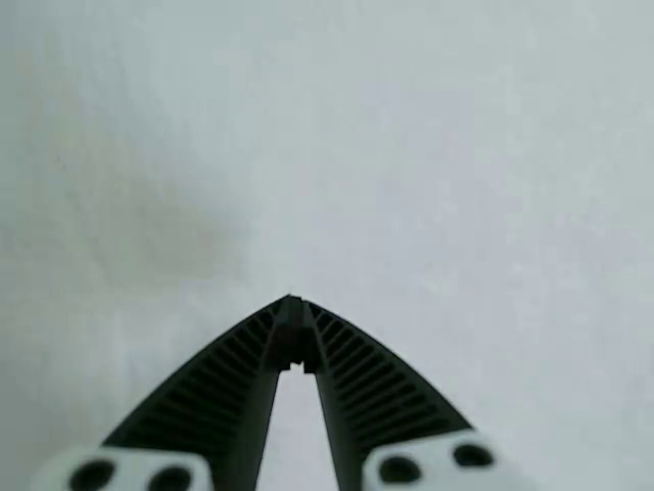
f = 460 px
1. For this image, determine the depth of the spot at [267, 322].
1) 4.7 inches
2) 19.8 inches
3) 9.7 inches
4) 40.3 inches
1)
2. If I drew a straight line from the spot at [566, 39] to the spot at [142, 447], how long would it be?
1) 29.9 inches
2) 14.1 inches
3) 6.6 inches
3)
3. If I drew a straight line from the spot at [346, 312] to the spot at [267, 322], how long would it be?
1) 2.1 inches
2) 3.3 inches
1)
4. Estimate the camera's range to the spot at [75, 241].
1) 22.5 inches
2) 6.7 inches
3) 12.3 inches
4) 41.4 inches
2)
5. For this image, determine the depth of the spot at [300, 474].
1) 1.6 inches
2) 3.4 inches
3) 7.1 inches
3)
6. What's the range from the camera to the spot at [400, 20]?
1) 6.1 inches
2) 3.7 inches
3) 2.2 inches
1)
